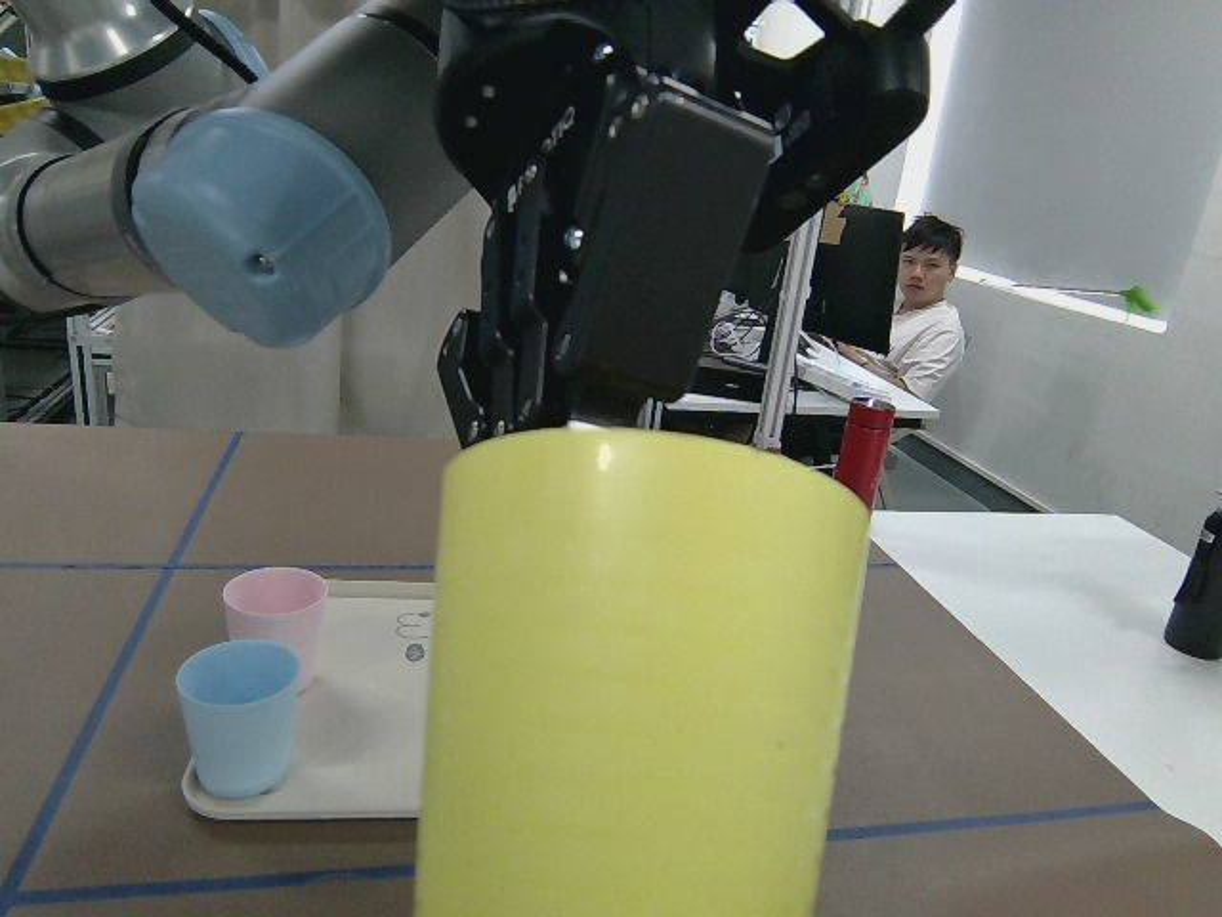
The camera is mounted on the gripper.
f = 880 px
Estimate how far from the lens the pink cup at pixel (x=273, y=602) is. Say it as you would aloud.
Twenty-nine inches.
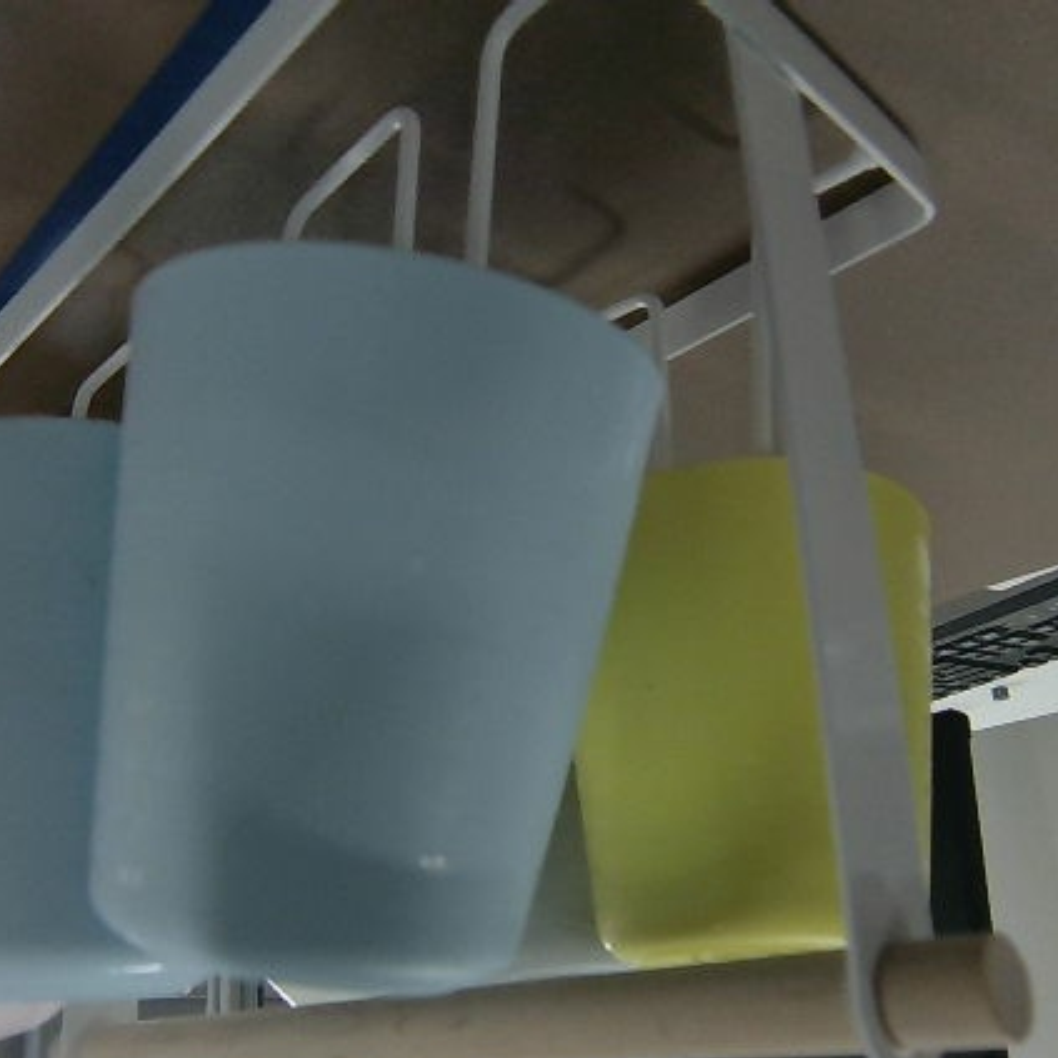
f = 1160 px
Estimate how far from the lens the pale yellow-green cup at pixel (x=704, y=794) is. Say it as you would aloud.
Eight inches.
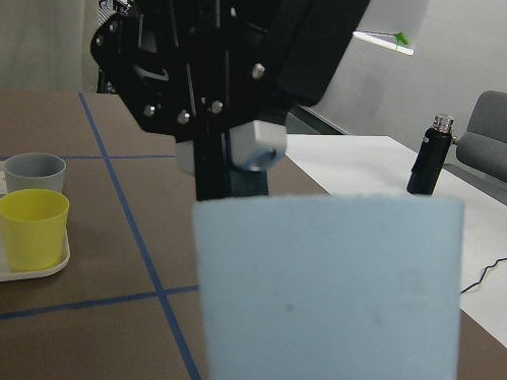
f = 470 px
Estimate how far from the lens the pale yellow-green cup is. Say it as you would aloud.
Twenty-one inches.
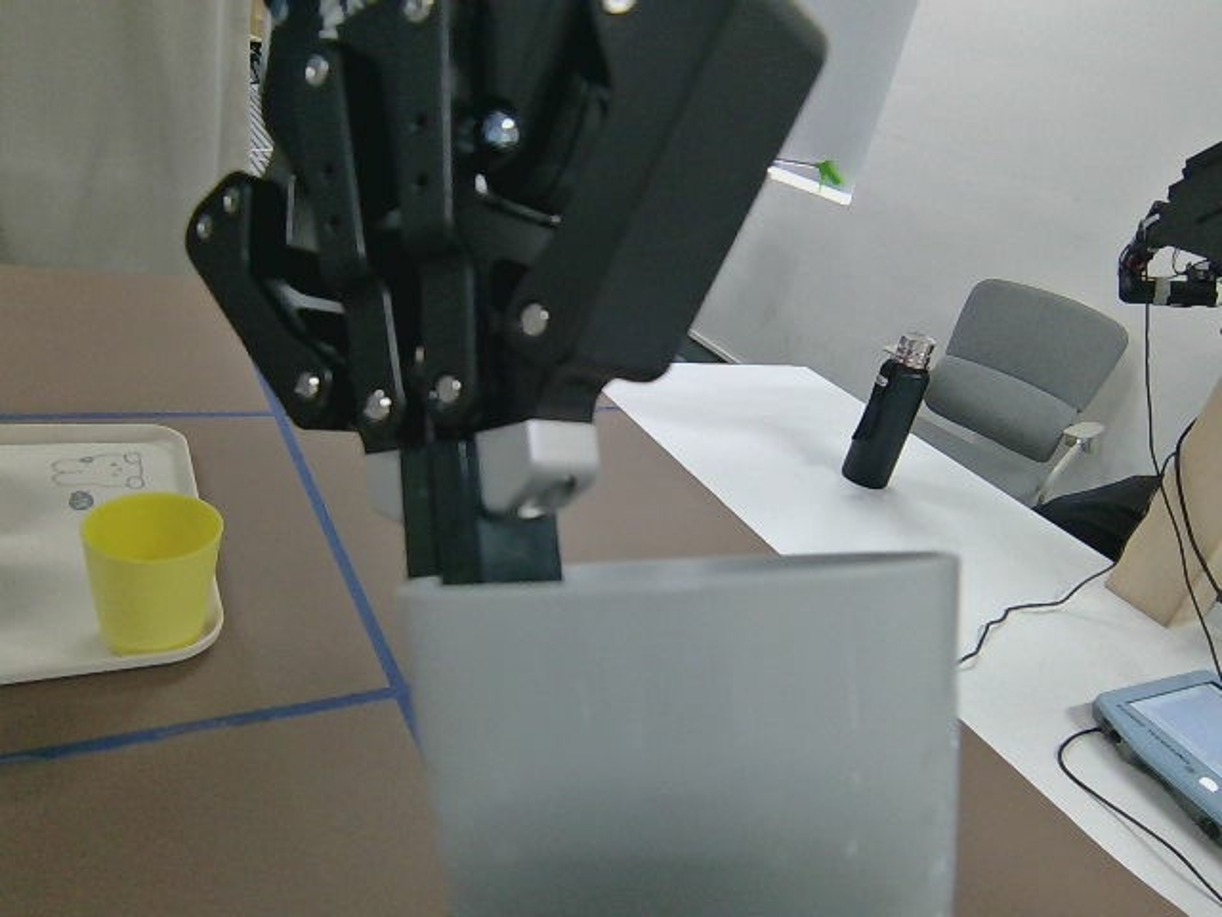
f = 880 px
Estimate how far from the lens the pale yellow-green cup is. Say it as you would aloud.
Twenty-two inches.
